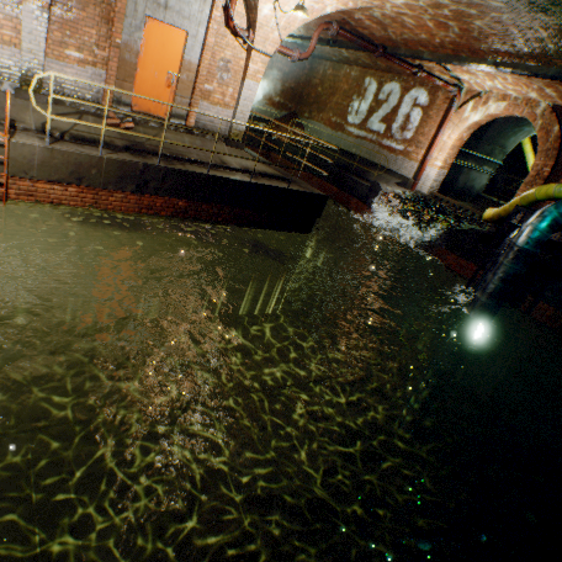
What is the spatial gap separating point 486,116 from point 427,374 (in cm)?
1035

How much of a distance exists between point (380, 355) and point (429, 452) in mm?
3843

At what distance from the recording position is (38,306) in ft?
28.6

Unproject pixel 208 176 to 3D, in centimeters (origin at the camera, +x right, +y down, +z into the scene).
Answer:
(-176, -251, 934)

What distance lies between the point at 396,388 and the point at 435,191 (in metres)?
8.88

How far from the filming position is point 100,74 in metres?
8.92

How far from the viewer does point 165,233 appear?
377 inches

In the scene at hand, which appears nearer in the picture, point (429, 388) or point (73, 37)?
point (73, 37)

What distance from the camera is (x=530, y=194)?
11349mm

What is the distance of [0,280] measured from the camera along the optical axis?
796 cm

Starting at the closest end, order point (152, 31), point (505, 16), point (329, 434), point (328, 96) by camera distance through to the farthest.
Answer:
point (505, 16), point (152, 31), point (329, 434), point (328, 96)

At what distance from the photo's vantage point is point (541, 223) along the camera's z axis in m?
9.40

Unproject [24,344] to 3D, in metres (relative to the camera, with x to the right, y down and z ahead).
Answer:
(-5.96, 1.47, 8.59)

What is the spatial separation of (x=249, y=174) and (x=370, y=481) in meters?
8.53

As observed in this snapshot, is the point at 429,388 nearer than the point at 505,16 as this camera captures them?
No

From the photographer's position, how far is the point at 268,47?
34.5ft

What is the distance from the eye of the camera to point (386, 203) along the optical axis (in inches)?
625

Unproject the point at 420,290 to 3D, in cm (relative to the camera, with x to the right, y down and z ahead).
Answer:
(497, 32, 1482)

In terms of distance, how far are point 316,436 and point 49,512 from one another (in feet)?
21.2

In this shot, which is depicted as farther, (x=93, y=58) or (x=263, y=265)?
(x=263, y=265)

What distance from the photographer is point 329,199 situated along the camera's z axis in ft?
59.0

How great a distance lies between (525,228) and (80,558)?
1100 centimetres

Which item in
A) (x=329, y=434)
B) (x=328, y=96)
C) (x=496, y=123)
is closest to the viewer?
(x=329, y=434)
